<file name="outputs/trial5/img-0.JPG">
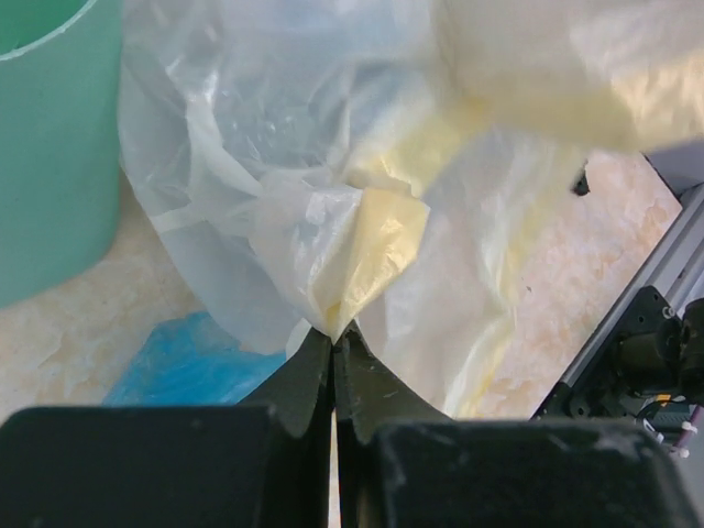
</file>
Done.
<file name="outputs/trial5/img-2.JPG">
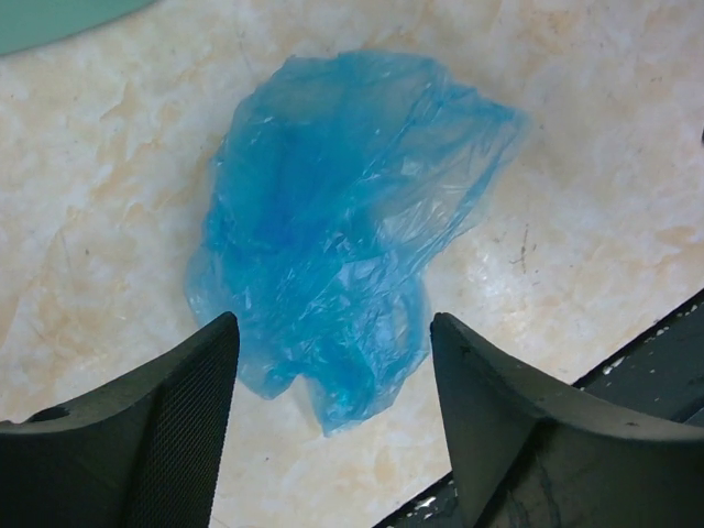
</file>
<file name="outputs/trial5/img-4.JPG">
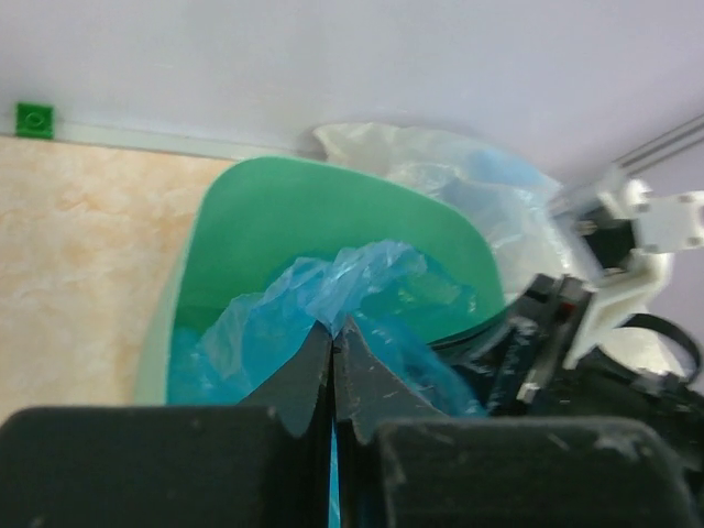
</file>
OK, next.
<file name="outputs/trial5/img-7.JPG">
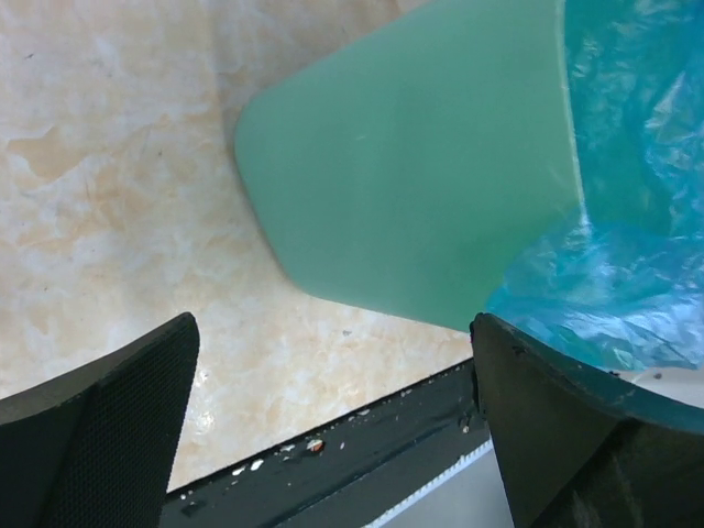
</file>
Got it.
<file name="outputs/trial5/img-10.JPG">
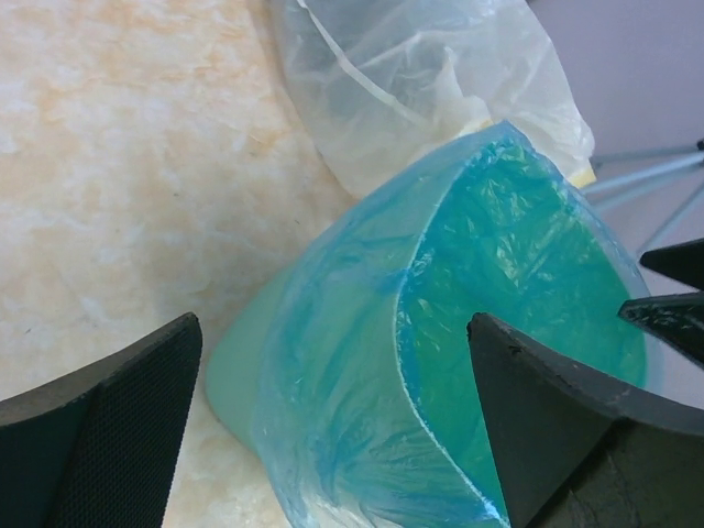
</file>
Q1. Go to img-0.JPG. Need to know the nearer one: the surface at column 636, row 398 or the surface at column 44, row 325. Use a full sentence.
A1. Weighing the surface at column 636, row 398 against the surface at column 44, row 325 for camera distance, the nearer is the surface at column 44, row 325.

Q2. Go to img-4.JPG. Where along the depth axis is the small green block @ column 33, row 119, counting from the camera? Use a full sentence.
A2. Looking through the camera, the small green block @ column 33, row 119 is about 45.0 centimetres away.

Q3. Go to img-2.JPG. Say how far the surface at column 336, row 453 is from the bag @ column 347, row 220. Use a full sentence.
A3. Going straight from the surface at column 336, row 453 to the bag @ column 347, row 220 covers 16.3 centimetres.

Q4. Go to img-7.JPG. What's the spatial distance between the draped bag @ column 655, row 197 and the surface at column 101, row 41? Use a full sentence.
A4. The segment joining the draped bag @ column 655, row 197 and the surface at column 101, row 41 has a length of 34.5 centimetres.

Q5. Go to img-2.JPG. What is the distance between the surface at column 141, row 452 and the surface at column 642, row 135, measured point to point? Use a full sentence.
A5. From the surface at column 141, row 452 to the surface at column 642, row 135 it is 35.8 centimetres.

